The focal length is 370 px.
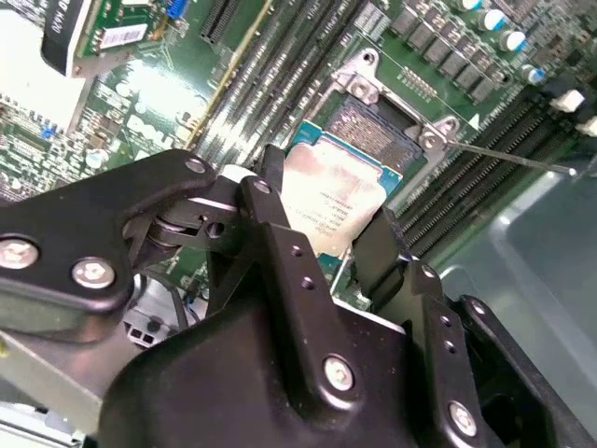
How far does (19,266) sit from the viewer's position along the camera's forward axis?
0.182 ft

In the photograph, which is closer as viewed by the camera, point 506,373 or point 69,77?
point 506,373

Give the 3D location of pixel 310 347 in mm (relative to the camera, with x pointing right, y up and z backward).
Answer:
(2, -21, -63)

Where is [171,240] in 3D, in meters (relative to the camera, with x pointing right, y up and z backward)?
(-0.034, -0.005, -0.100)

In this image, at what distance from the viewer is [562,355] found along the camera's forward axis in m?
0.15

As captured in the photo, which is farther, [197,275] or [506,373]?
[197,275]

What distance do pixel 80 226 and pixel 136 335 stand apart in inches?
9.88

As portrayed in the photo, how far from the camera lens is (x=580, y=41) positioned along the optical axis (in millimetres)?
171

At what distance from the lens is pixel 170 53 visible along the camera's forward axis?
0.18m

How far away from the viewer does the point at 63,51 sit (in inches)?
4.60

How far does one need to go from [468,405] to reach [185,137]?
181 millimetres

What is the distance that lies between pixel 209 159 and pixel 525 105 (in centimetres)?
16.7

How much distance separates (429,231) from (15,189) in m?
0.25

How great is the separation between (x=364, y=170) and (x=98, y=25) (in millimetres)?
101

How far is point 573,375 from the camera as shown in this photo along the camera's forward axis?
144 mm

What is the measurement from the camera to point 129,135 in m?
0.20

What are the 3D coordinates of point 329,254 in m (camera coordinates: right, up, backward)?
(0.014, -0.014, -0.160)

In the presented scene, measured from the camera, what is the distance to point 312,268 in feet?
0.28

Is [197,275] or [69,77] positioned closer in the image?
[69,77]

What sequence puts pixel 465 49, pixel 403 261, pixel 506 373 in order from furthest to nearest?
pixel 465 49
pixel 403 261
pixel 506 373

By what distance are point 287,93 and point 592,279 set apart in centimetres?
16.2

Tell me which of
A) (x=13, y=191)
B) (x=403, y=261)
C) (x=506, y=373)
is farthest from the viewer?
(x=13, y=191)

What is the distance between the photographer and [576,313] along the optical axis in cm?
15.5
